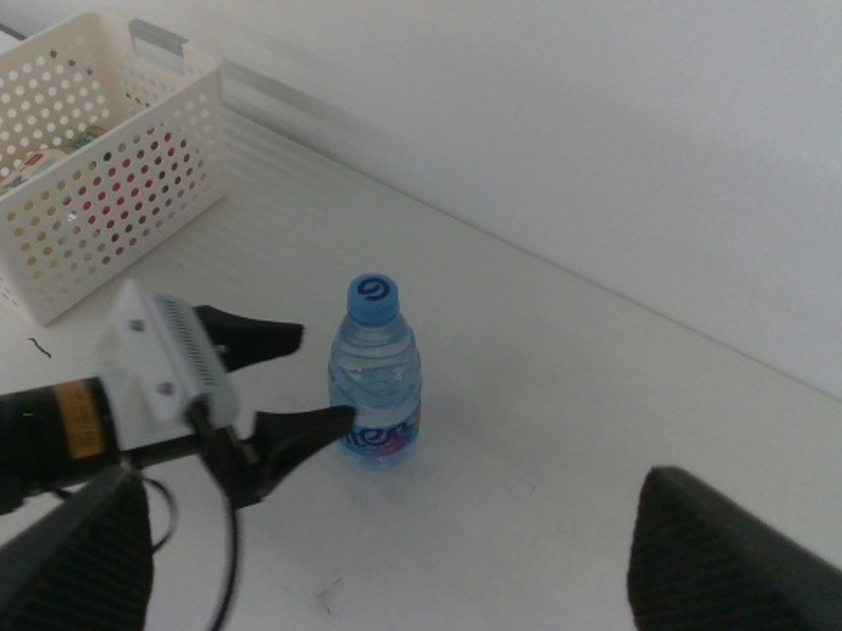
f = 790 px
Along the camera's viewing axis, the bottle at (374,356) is 50.1cm out.
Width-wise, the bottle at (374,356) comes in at 6.1cm.
